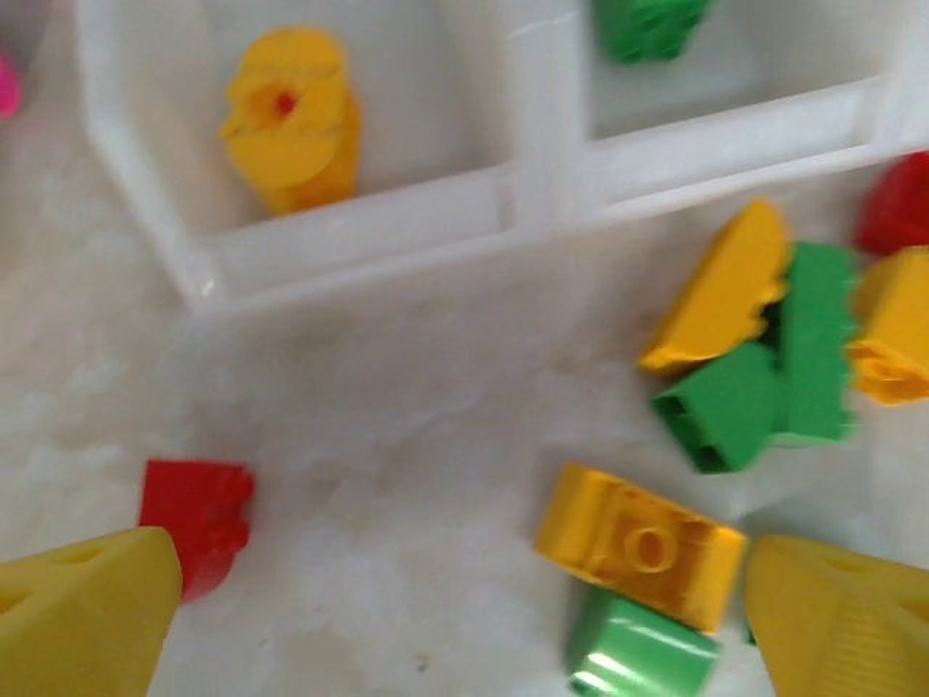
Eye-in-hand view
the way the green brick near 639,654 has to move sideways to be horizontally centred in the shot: left.
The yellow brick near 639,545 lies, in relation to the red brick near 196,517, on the right side of it in the image.
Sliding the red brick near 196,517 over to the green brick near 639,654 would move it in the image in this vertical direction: down.
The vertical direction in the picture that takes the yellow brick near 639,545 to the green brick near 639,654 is down.
